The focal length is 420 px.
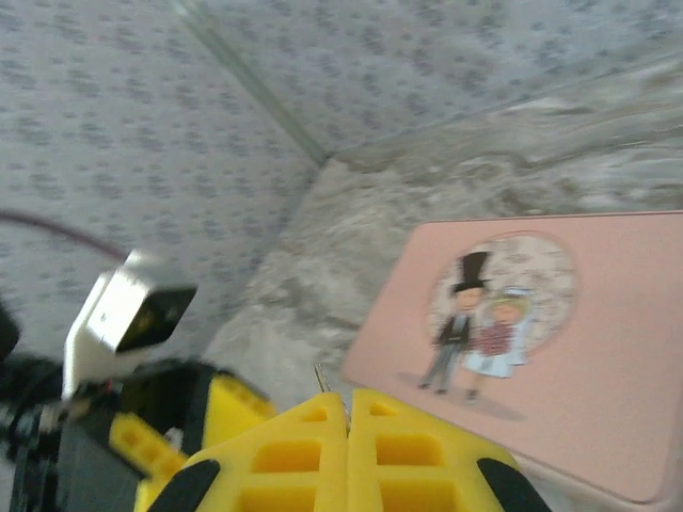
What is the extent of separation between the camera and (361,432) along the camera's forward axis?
72 mm

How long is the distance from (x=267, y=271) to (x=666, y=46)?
65.8 cm

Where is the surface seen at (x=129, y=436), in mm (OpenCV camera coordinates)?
(-89, 76, 172)

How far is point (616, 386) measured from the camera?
0.732ft

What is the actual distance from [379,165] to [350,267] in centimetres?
23.3

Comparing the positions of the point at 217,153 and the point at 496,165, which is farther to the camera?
the point at 217,153

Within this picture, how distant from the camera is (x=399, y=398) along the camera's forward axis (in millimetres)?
312

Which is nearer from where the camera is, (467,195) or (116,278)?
(116,278)

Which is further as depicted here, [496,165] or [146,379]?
[496,165]

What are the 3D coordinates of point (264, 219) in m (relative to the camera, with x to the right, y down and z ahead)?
(-0.166, -0.076, 0.870)

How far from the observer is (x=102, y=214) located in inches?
27.41

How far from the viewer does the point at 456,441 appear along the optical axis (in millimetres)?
69

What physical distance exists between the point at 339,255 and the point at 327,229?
9.4 cm

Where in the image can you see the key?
(321, 378)

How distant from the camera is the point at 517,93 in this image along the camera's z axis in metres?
0.562

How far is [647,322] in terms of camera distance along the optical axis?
0.764ft

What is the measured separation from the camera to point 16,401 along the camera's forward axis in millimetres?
224

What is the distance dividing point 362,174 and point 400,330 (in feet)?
1.555

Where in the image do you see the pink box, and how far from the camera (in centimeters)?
(556,340), 26.1 centimeters
